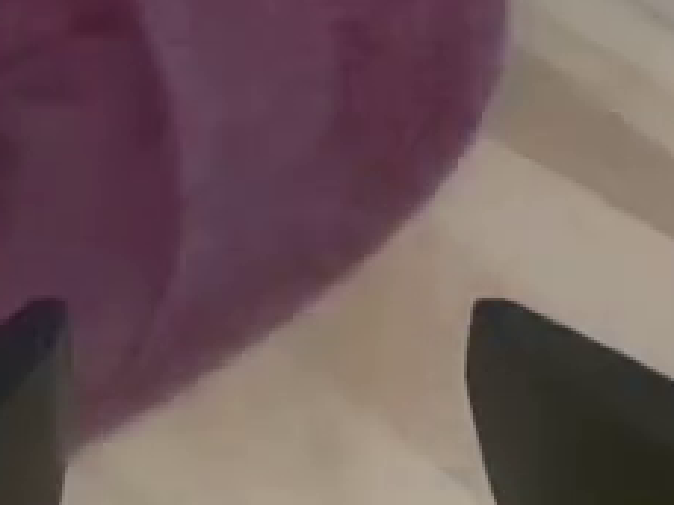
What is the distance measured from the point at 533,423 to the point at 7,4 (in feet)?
0.387

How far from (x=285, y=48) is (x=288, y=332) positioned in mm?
74

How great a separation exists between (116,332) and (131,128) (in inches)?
1.59

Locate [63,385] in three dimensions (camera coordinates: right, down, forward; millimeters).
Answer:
(-28, 13, 95)

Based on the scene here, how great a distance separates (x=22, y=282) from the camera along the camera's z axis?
0.170 metres

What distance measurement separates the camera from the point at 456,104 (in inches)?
8.23

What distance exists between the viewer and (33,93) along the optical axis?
0.546 ft

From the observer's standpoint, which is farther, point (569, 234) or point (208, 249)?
point (569, 234)

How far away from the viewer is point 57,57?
6.53 inches

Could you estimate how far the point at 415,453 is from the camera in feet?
0.776

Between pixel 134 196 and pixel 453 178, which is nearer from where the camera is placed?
pixel 134 196

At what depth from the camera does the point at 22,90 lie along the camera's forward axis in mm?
166

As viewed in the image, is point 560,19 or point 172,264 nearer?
point 172,264

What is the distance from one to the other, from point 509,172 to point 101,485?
0.122 meters

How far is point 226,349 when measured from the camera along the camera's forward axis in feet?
0.721

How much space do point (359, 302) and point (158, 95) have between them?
81 mm

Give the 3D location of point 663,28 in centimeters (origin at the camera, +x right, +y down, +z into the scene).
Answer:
(7.8, -5.5, 24.2)

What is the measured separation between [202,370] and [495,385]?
12.6 cm

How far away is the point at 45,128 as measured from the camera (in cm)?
16.8

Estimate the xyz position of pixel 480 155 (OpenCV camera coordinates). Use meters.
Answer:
(0.033, -0.024, 0.236)

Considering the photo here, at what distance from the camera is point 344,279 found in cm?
23.1
